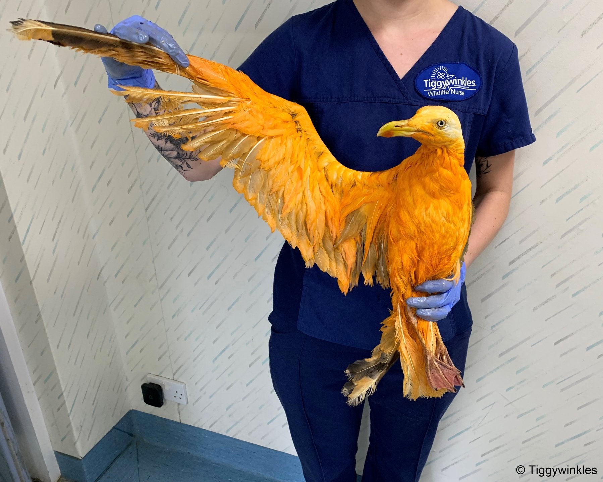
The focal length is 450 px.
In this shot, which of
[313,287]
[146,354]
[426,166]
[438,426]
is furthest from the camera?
[146,354]

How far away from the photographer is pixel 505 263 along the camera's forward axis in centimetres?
113

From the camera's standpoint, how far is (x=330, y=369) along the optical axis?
102cm

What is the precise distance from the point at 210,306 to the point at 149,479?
2.30ft

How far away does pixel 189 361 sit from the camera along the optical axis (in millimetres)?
1602

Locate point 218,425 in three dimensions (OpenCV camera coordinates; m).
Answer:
(-0.31, 0.68, 1.66)

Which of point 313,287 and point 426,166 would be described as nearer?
point 426,166

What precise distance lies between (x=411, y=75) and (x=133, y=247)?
1039 millimetres

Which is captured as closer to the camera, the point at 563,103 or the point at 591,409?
the point at 563,103

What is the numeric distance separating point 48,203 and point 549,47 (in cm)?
131

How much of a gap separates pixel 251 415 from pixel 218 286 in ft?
1.63

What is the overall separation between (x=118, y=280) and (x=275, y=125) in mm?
1049

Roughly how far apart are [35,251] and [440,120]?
1132mm

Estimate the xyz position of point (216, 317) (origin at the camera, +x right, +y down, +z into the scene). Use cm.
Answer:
(-28, 25, 149)

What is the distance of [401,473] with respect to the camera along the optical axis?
1.13 metres

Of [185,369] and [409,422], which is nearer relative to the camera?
[409,422]

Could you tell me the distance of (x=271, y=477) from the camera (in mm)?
1628

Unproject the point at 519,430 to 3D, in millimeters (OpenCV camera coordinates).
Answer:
(623, 541, 1287)

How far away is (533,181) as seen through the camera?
3.44 feet

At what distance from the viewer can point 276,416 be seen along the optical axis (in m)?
1.54

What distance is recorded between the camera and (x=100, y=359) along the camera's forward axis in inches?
61.7

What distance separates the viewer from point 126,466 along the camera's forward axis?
1.65 meters

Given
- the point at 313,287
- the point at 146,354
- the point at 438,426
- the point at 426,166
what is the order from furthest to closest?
the point at 146,354 → the point at 438,426 → the point at 313,287 → the point at 426,166
